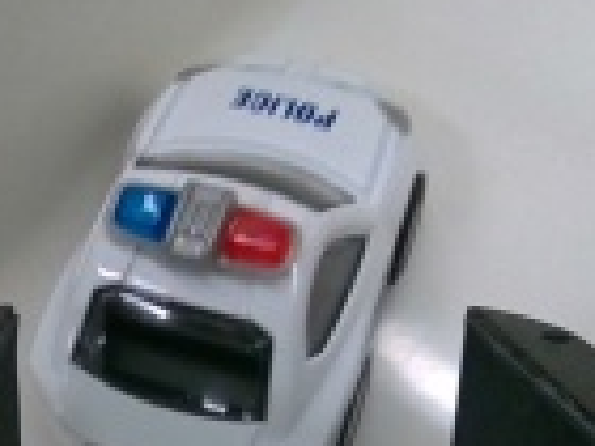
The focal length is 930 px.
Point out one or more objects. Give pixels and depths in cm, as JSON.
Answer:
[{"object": "glossy toy police car", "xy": [240, 282], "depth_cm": 11.8}]

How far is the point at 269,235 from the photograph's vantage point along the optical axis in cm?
11.9

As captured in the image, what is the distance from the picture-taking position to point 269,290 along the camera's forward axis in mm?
118

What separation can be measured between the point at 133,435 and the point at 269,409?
19 mm

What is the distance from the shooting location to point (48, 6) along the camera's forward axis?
0.116m

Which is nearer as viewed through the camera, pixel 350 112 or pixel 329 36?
pixel 350 112

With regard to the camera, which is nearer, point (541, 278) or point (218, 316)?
point (218, 316)

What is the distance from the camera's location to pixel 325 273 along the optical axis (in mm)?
121

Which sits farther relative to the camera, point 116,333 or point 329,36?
point 329,36

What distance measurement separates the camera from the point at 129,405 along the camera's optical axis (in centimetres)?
11.9

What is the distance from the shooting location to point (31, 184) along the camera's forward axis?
13.0 centimetres

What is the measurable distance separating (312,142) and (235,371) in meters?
0.033

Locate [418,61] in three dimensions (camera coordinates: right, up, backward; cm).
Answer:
(1.8, 2.5, -15.5)

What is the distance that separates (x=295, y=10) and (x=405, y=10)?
0.060 feet

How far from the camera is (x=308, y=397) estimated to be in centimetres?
12.0

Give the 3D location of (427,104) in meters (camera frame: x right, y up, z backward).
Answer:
(0.020, 0.018, -0.152)

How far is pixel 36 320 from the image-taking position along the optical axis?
132mm
